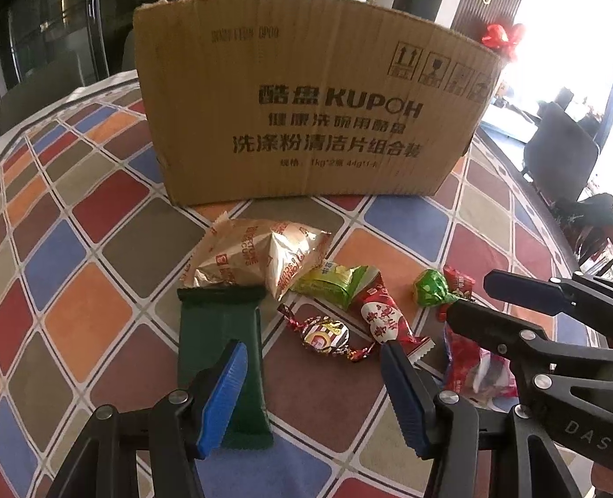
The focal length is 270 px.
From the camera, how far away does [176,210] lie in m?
0.195

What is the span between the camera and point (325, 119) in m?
0.152

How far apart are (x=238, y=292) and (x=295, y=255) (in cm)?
3.9

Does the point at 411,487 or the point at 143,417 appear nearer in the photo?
the point at 143,417

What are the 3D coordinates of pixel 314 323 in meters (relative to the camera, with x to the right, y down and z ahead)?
(0.004, 0.040, 0.142)

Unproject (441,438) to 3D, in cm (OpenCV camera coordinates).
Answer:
(3.7, 5.1, 5.4)

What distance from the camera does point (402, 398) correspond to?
3.08 inches

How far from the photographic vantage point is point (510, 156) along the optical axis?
6.488 feet

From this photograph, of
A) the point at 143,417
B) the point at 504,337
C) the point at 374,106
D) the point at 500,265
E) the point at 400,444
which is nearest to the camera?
the point at 143,417

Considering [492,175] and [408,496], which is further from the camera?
[492,175]

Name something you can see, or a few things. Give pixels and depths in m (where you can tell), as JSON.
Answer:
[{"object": "gold foil packets", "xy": [254, 259], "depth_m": 0.139}, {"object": "small twist-wrapped candies", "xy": [323, 337], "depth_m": 0.136}, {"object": "cardboard box", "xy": [317, 108], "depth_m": 0.144}, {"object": "dark green bar", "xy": [218, 347]}]

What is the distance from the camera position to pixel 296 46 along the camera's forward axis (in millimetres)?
108

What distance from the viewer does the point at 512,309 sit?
17.8 centimetres

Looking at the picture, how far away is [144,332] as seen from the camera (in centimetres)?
14.0

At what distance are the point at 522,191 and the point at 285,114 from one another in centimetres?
35.4

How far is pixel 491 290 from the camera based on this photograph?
138 millimetres

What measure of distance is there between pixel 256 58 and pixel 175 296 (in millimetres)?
146

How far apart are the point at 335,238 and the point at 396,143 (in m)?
0.082
